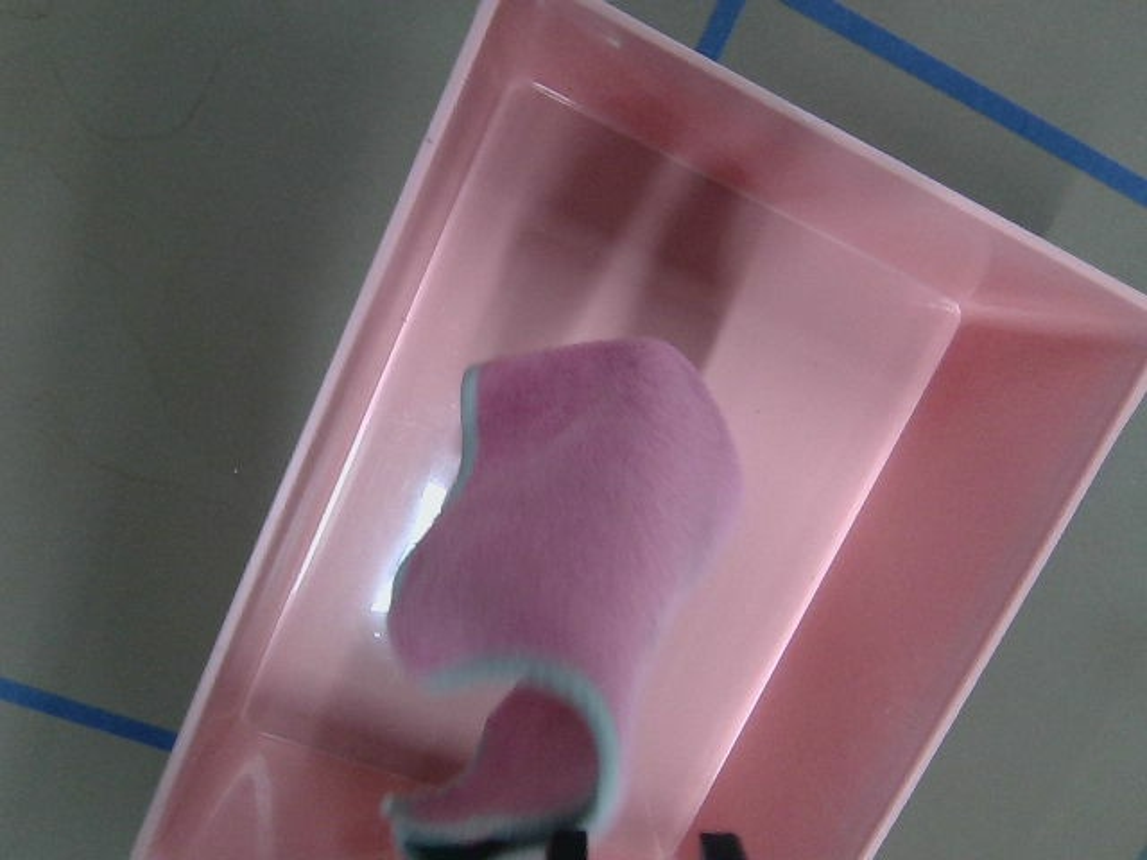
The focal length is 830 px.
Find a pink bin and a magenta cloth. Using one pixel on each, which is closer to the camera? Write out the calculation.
Pink bin: at (925, 377), depth: about 36.9 cm
Magenta cloth: at (595, 497), depth: about 18.8 cm
Comparison: 18.8 < 36.9
Closer: magenta cloth
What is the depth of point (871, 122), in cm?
34.4
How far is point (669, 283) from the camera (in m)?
0.345
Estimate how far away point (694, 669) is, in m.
0.387
